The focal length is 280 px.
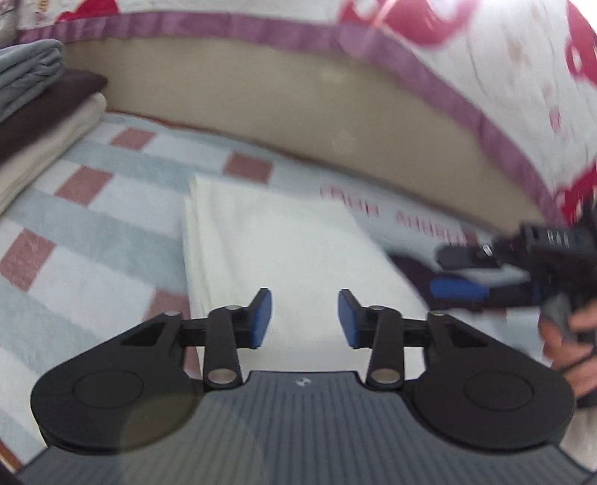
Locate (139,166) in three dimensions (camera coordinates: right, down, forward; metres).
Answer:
(-0.226, -0.095, 0.335)

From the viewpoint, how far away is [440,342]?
7.4cm

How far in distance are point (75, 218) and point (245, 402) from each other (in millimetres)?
319

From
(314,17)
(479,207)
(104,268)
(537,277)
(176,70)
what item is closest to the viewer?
(537,277)

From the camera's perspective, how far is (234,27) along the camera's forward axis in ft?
1.046

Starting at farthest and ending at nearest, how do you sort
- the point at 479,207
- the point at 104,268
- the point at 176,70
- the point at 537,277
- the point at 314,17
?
the point at 479,207, the point at 176,70, the point at 314,17, the point at 104,268, the point at 537,277

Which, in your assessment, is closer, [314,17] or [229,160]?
[314,17]

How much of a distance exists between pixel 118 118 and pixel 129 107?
1.51 inches

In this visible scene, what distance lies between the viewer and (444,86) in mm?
337

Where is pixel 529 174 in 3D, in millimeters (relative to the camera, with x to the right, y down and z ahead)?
(432, -113, 389)

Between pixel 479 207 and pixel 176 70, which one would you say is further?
pixel 479 207

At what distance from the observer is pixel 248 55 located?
357mm

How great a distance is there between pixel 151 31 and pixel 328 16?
0.938ft

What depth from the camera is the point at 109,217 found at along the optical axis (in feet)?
0.870

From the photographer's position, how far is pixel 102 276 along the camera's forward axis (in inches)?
8.60

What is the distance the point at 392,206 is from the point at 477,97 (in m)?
0.241

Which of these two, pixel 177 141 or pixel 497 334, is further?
pixel 177 141

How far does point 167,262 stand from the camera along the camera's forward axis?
0.256m

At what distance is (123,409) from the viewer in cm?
4.4

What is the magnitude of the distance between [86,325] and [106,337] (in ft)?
0.081

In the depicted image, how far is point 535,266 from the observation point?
0.546ft

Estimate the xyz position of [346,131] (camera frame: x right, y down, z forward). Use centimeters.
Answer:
(7.4, -16.7, 43.1)
